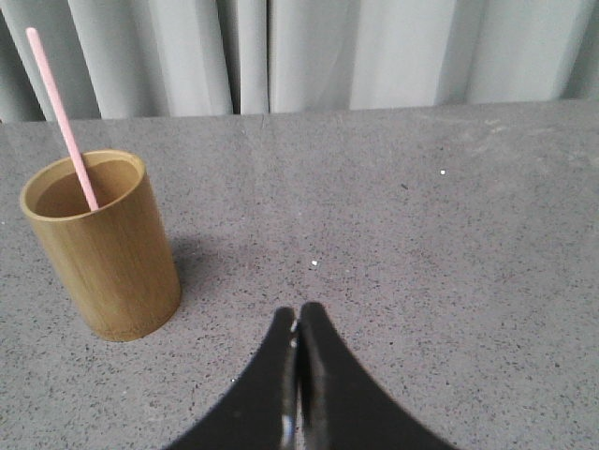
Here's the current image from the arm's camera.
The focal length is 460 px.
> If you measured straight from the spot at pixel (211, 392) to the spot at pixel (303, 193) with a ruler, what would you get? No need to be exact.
Roughly 243 millimeters.
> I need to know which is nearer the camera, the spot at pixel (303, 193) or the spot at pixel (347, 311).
the spot at pixel (347, 311)
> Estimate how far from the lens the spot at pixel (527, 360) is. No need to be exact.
The camera is 341 millimeters from the spot at pixel (527, 360).
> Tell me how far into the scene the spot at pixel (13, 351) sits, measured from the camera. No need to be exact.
Somewhere near 364 millimeters.
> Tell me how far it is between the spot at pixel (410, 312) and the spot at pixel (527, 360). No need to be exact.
roughly 89 millimeters
